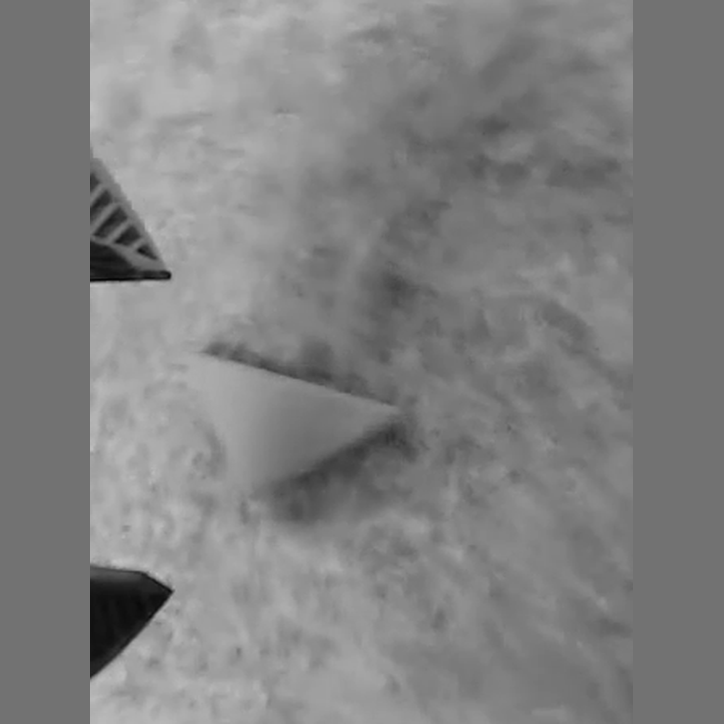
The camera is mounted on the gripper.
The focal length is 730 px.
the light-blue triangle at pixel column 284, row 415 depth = 14 cm
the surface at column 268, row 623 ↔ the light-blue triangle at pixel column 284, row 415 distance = 4 cm
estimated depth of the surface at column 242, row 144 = 16 cm
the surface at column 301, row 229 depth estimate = 15 cm
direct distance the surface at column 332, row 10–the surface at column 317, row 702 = 14 cm
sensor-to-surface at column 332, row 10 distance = 15 cm
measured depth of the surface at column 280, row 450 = 14 cm
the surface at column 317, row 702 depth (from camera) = 14 cm
